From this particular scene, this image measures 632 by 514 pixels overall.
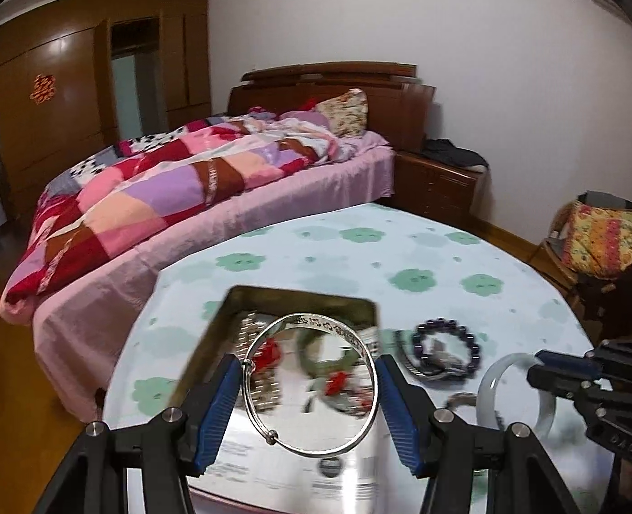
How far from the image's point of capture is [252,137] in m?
1.30

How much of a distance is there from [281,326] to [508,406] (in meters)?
0.24

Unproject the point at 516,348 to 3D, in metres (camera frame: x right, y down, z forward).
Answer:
(0.236, 0.098, 0.253)

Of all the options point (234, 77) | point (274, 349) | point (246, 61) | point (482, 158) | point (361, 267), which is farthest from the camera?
point (234, 77)

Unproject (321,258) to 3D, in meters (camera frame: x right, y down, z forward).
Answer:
(0.007, 0.002, 0.388)

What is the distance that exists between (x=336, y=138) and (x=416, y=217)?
1.04 metres

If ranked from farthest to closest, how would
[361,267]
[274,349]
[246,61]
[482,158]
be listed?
[246,61] > [482,158] > [361,267] > [274,349]

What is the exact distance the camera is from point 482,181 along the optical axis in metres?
1.45

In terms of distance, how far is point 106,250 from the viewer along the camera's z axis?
2.058 feet

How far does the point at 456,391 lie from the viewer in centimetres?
21.9

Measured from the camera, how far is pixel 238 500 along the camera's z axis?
130 millimetres

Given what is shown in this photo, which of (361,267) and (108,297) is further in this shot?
(108,297)

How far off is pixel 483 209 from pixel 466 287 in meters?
1.70

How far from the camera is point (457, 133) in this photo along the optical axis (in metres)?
1.59

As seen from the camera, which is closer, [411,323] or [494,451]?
[494,451]

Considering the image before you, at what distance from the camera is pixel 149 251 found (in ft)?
2.32

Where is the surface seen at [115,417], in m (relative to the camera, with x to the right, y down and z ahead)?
(-0.189, 0.144, 0.179)

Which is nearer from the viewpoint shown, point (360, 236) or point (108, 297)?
point (360, 236)

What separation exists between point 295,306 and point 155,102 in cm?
346.3

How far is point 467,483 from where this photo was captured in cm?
4.2

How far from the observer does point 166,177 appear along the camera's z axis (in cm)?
82.6

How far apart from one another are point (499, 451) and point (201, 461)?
0.281ft

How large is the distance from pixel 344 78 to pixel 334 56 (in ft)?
1.02
